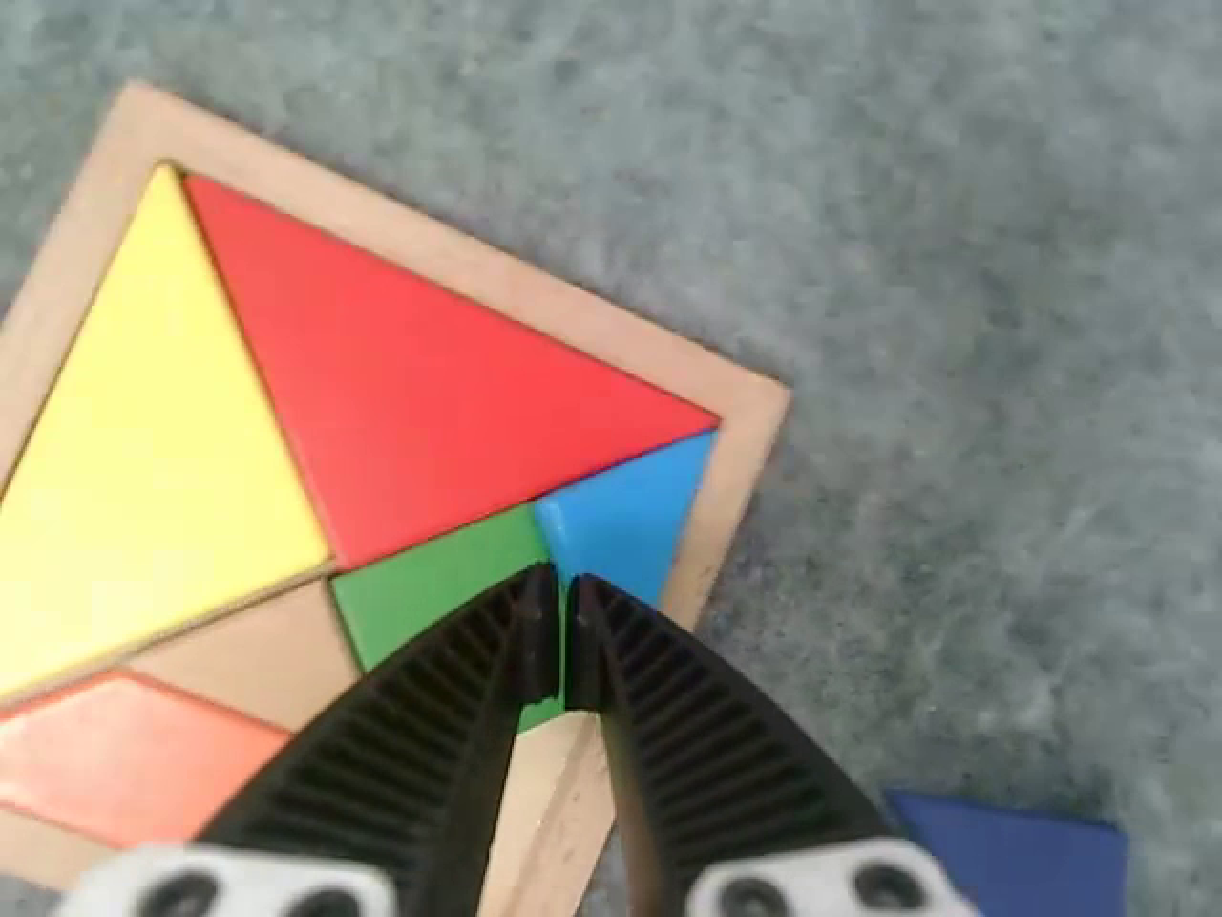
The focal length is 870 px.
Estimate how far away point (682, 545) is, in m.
0.153
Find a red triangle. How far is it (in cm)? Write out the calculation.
Position in the image: (430, 411)
Edge pixels: (336, 550), (454, 295)
Span in the image = √((454 - 336)² + (550 - 295)²) = 281 px
Real span ≈ 4.7 cm
Depth = focal length · real span / span in the image = 870 · 4.7 / 281 = 14.6 cm
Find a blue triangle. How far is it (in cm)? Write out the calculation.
Position in the image: (613, 524)
Edge pixels: (620, 464), (666, 580)
Span in the image = √((666 - 620)² + (580 - 464)²) = 125 px
Real span ≈ 2.2 cm
Depth = focal length · real span / span in the image = 870 · 2.2 / 125 = 15.3 cm
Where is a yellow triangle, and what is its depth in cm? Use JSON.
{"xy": [155, 507], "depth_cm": 14.2}
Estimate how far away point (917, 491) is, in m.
0.168
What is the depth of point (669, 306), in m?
0.163
